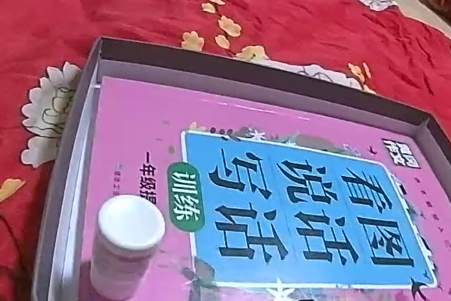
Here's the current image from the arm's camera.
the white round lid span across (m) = 0.027
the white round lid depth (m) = 0.163
